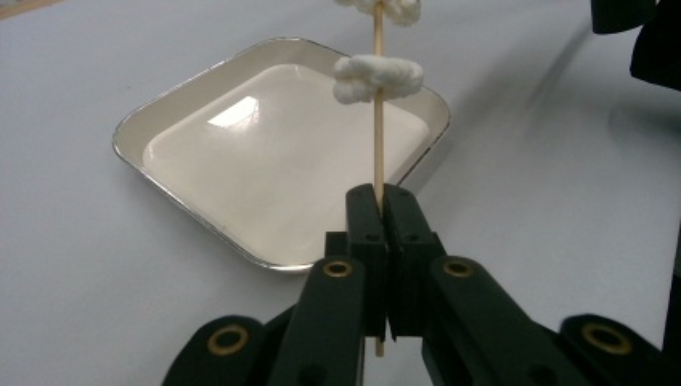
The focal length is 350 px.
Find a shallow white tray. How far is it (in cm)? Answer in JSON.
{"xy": [246, 142], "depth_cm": 20.9}
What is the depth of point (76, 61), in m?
0.266
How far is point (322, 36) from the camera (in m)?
0.297
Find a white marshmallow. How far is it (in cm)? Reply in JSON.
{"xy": [367, 73], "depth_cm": 10.7}
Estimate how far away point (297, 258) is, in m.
0.161
